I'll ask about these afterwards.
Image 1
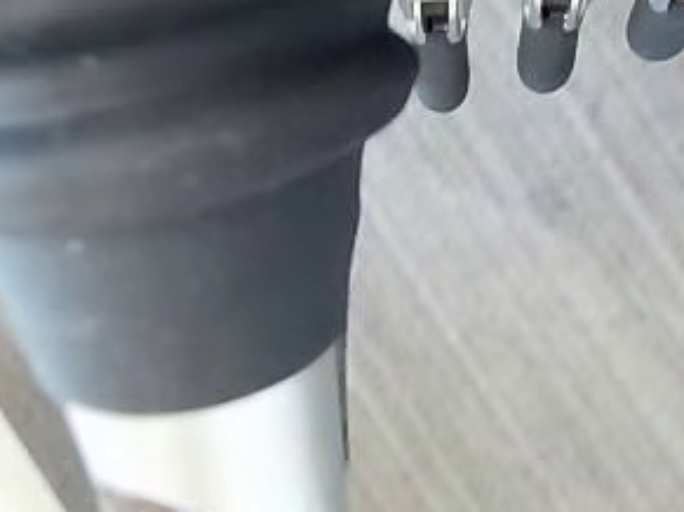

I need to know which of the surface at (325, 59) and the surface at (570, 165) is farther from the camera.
The surface at (570, 165)
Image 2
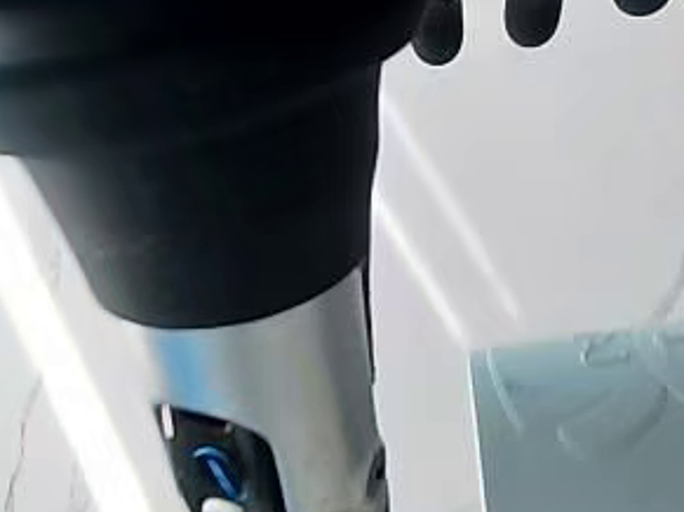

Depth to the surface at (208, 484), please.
~7.6 centimetres
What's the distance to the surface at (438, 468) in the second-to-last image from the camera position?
~81.3 centimetres
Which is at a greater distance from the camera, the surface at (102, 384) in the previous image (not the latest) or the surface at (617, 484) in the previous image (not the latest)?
The surface at (617, 484) in the previous image (not the latest)
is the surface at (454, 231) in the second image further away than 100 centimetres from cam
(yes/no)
No
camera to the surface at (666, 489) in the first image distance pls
~67.7 centimetres
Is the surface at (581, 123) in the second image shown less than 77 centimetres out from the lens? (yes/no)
Yes
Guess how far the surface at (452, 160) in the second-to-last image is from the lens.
~67.6 centimetres
